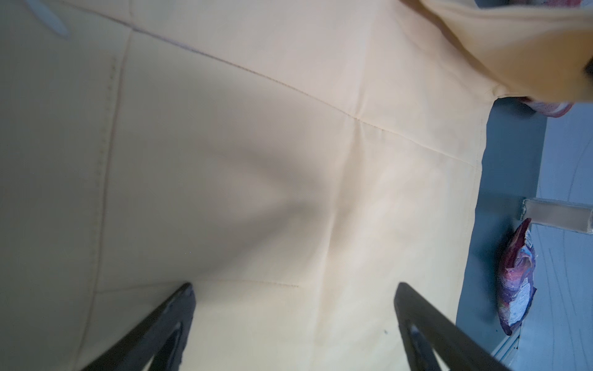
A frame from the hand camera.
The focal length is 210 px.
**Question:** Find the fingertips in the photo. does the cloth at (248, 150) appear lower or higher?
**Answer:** higher

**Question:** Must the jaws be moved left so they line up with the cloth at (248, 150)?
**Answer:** yes

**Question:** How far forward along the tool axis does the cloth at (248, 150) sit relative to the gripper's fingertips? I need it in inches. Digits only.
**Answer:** 1.5

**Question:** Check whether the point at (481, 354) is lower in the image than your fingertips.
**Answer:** yes

